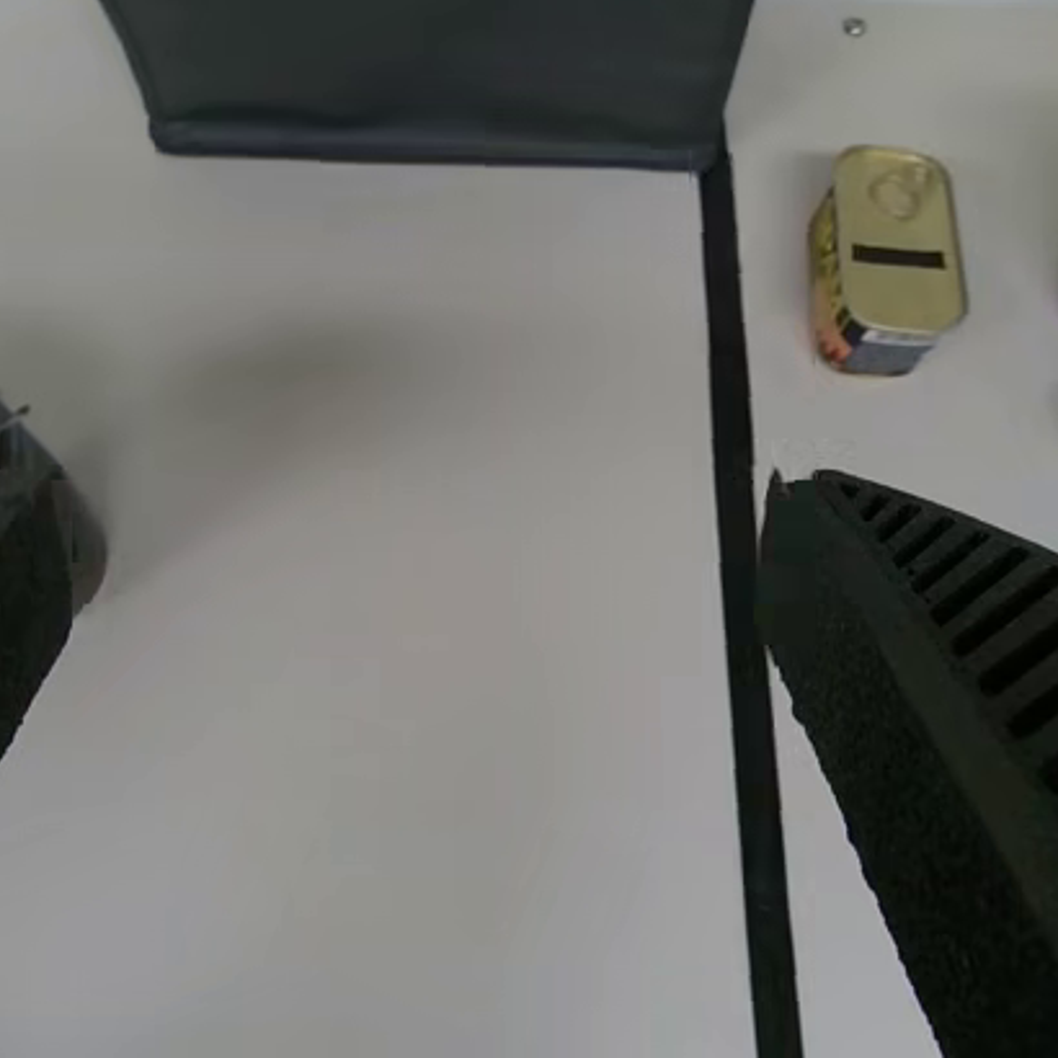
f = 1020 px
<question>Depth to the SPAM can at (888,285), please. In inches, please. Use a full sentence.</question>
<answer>The camera sees the SPAM can at (888,285) at a depth of 17.8 inches.</answer>
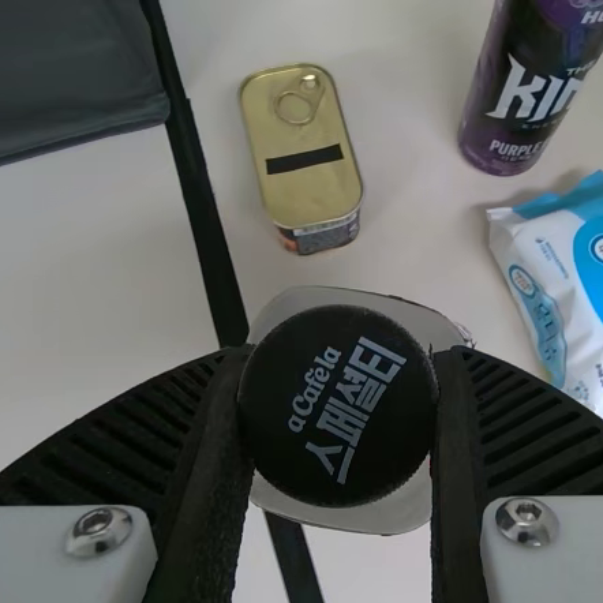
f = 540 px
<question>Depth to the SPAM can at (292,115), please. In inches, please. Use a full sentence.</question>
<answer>The camera sees the SPAM can at (292,115) at a depth of 12.0 inches.</answer>
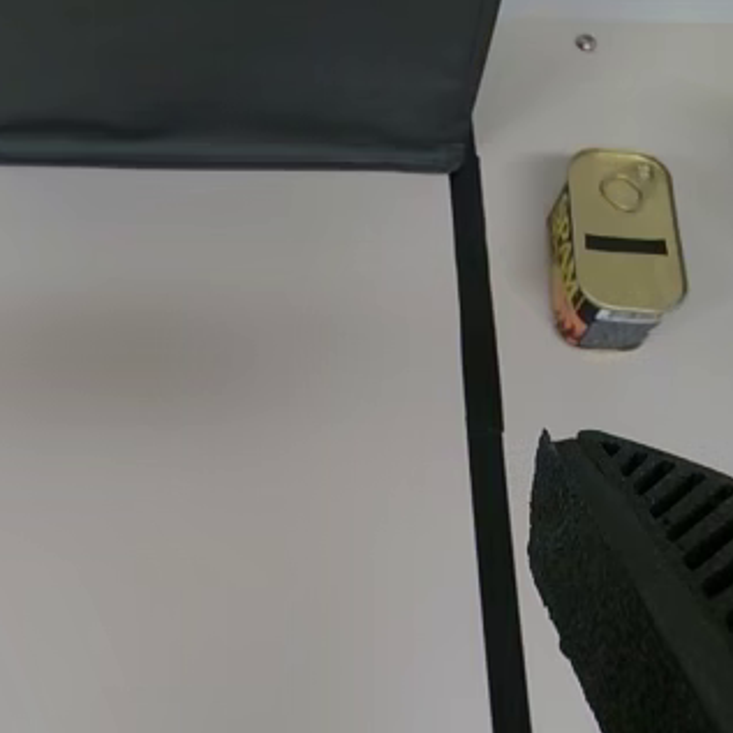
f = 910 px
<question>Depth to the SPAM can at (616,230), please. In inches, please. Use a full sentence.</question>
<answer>The camera sees the SPAM can at (616,230) at a depth of 18.5 inches.</answer>
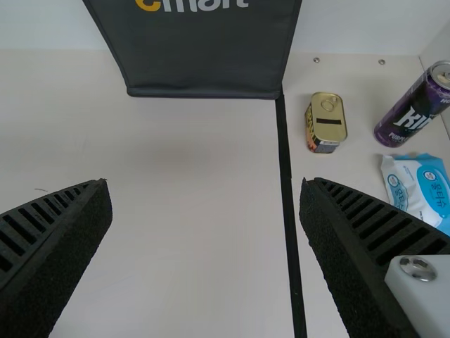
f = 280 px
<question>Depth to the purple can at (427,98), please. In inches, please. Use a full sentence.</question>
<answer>The camera sees the purple can at (427,98) at a depth of 15.3 inches.</answer>
